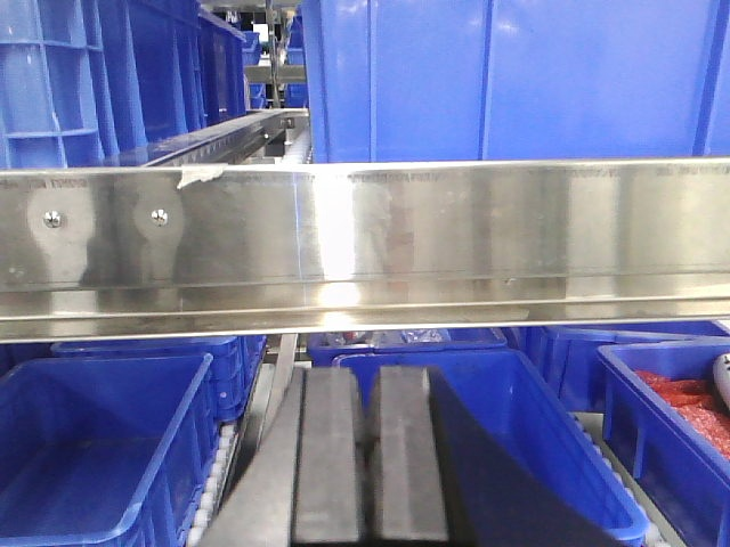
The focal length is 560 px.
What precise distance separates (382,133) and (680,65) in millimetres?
182

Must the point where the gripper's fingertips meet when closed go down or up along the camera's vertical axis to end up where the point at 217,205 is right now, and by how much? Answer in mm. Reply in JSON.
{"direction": "up", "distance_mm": 57}

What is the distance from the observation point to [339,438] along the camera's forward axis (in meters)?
0.09

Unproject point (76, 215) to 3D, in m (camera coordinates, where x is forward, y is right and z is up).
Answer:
(0.310, -0.156, 0.021)

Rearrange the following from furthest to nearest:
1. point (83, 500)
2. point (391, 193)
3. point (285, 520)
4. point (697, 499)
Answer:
point (83, 500) → point (697, 499) → point (391, 193) → point (285, 520)

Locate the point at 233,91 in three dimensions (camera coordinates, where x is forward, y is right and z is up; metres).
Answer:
(1.015, -0.234, 0.293)

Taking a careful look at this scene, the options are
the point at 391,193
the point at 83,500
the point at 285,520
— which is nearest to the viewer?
the point at 285,520

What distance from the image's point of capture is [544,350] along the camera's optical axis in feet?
3.23

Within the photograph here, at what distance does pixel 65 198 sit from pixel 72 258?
0.03 m

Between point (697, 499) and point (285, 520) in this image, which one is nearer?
point (285, 520)

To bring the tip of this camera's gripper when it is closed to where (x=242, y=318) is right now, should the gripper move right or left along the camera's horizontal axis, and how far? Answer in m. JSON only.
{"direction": "left", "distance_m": 0.072}

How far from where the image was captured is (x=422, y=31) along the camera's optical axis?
0.31 meters

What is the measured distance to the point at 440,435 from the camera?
92 millimetres

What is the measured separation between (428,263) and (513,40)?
136 mm

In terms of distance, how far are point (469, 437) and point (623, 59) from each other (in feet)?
1.03

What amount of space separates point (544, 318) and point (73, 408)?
87.1 centimetres

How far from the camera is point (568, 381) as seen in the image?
3.237ft

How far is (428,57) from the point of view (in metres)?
0.32

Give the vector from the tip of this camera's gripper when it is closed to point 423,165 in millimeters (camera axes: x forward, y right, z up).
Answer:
(194, 33, 80)

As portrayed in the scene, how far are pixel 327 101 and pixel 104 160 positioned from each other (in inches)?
6.94

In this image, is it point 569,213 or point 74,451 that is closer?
point 569,213

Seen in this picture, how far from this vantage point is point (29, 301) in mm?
323

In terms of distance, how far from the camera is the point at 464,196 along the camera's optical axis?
319 mm

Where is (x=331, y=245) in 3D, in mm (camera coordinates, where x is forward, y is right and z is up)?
(323, -19, 6)

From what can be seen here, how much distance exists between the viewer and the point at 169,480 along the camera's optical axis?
0.73m

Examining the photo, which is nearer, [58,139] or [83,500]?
[58,139]

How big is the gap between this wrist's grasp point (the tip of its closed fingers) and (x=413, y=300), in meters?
0.22
